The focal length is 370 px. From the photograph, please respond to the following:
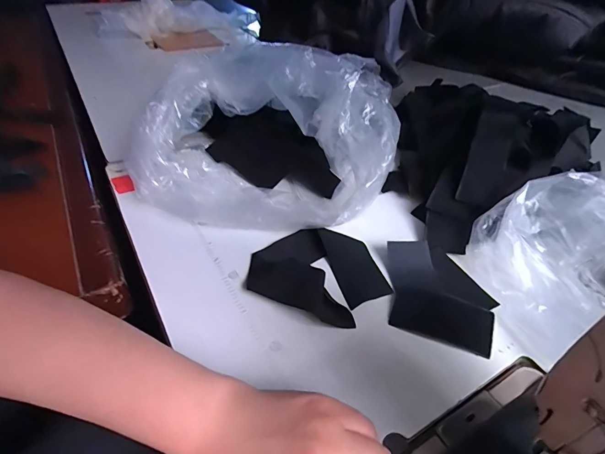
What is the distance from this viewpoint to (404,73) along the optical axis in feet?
3.340

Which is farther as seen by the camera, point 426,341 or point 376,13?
point 376,13

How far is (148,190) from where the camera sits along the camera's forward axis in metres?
0.478

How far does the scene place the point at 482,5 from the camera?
0.854 meters

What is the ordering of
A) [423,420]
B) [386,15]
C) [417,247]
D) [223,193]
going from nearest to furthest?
[423,420] < [417,247] < [223,193] < [386,15]

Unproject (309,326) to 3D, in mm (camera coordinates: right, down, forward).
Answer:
(7, 96, 355)

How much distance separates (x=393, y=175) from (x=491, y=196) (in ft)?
0.480

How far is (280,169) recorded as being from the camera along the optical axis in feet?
2.047

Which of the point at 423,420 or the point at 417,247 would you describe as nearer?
the point at 423,420

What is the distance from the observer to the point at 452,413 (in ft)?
1.019

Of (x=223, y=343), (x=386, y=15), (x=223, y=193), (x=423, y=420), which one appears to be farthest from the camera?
(x=386, y=15)

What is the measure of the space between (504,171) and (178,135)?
1.475 feet

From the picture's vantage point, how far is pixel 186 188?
0.487 m

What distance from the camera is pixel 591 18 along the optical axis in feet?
2.772

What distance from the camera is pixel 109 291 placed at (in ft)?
1.279

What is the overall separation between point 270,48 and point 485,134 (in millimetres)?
321

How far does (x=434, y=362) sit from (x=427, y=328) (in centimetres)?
3.6

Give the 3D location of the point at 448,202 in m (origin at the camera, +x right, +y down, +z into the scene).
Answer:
(0.192, -0.032, 0.482)

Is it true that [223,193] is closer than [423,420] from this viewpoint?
No

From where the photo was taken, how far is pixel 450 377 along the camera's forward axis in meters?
0.335

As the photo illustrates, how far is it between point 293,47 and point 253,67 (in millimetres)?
68

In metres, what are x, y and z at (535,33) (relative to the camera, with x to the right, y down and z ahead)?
(0.551, -0.459, 0.867)

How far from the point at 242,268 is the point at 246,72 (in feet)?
0.873
